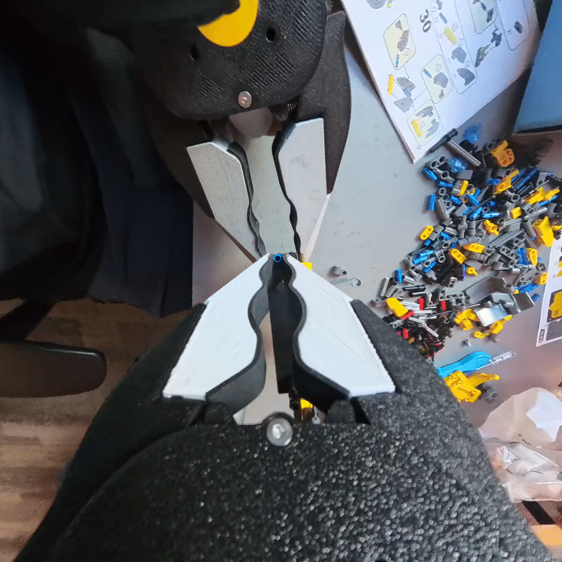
**Question:** Does the spot at (198, 133) sit beyond the 0.068 m mark from the camera?
[A] No [B] Yes
**Answer:** [B] Yes

**Question:** Does the spot at (462, 365) sit beyond the 0.2 m mark from the camera?
[A] No [B] Yes
**Answer:** [B] Yes

**Question:** Does the spot at (458, 237) sit beyond the 0.1 m mark from the camera?
[A] No [B] Yes
**Answer:** [B] Yes

**Question:** Does the spot at (133, 344) sit beyond the 3 m mark from the camera?
[A] No [B] Yes
**Answer:** [A] No

**Question:** Does the spot at (99, 64) sit beyond the 0.56 m mark from the camera?
[A] No [B] Yes
**Answer:** [A] No

**Question:** Does the spot at (417, 385) sit beyond the 0.04 m mark from the camera?
[A] Yes [B] No
**Answer:** [A] Yes

**Question:** Where along the depth axis is the spot at (509, 313), counting from the camera?
[A] 0.117 m [B] 0.187 m [C] 0.298 m
**Answer:** [C] 0.298 m

**Question:** what's the real distance the spot at (462, 365) to the spot at (509, 313)
[A] 0.093 m [B] 0.046 m
**Answer:** [A] 0.093 m

